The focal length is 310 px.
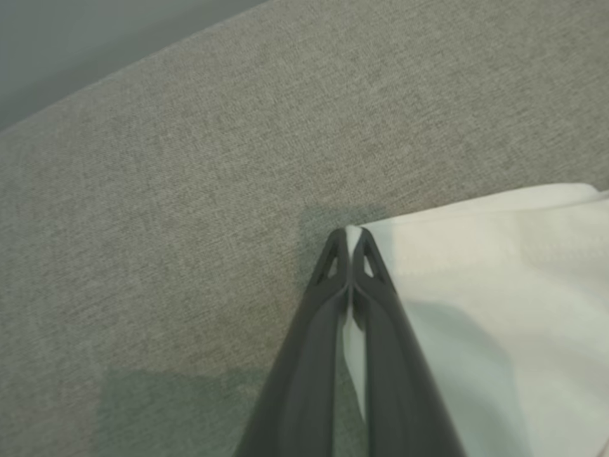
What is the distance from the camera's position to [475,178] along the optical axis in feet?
0.363

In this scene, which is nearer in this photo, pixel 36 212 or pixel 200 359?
pixel 200 359

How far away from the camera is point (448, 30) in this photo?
0.126m

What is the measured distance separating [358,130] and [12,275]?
150mm

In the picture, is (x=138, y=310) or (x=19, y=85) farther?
(x=19, y=85)

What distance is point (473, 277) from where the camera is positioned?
0.333ft

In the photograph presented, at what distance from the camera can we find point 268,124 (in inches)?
5.06

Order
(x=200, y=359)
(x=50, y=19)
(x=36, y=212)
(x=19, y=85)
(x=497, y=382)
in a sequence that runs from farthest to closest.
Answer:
(x=19, y=85) > (x=50, y=19) > (x=36, y=212) > (x=200, y=359) > (x=497, y=382)

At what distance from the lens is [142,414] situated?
0.381 ft

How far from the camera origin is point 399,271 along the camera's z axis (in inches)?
4.24

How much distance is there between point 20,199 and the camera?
0.458 feet

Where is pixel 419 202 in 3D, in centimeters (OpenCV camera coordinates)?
(4.3, -1.0, 11.2)

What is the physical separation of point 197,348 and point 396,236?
8.2 centimetres

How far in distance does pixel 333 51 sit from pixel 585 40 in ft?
0.361

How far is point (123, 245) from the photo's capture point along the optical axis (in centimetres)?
12.7

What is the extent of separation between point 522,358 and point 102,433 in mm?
149

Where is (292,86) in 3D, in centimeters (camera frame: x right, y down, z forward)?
(-0.5, -6.0, 13.1)

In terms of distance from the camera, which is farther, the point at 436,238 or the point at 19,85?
the point at 19,85

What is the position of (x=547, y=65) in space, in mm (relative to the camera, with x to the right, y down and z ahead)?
(102, -69, 115)

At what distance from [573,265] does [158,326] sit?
149 millimetres

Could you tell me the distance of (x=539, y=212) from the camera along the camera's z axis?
100 mm

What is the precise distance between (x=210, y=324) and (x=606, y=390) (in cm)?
13.6

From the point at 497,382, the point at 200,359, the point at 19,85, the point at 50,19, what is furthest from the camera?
the point at 19,85
